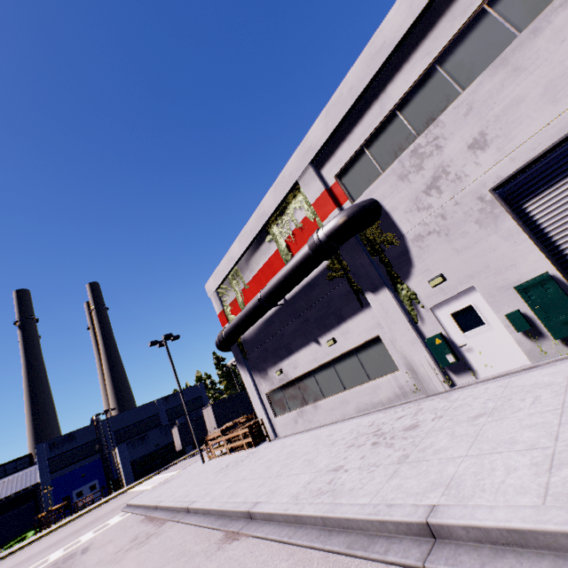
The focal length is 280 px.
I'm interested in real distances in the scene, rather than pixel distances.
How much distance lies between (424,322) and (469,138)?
569cm

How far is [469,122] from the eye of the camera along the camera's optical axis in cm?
804

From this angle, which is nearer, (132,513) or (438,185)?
(438,185)

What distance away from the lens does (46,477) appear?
3819 cm

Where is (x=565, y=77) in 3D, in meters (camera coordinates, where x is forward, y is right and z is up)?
(6.58, 6.53, 4.78)

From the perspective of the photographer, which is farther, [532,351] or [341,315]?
[341,315]

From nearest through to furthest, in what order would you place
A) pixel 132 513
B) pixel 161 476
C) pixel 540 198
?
pixel 540 198 → pixel 132 513 → pixel 161 476

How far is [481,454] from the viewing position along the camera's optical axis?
175 inches

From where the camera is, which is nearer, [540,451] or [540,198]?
[540,451]

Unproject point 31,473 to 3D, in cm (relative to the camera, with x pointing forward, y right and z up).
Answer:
(4141, -3681, -2763)

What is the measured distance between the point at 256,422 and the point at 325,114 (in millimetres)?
17635

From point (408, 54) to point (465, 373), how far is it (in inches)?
401

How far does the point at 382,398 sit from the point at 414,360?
2366 mm

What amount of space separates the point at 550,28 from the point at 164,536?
17652mm

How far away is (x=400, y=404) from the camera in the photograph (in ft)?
34.1

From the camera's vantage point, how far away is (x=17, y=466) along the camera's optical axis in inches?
1748

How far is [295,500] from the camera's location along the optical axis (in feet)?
20.3

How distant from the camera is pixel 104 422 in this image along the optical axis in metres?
44.5

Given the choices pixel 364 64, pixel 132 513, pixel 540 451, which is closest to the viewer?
pixel 540 451

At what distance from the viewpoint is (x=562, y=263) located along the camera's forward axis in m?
7.21

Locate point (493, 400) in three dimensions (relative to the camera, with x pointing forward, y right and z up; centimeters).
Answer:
(627, 463, -258)

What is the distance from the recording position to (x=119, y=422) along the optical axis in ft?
150

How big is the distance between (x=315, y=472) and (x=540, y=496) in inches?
209
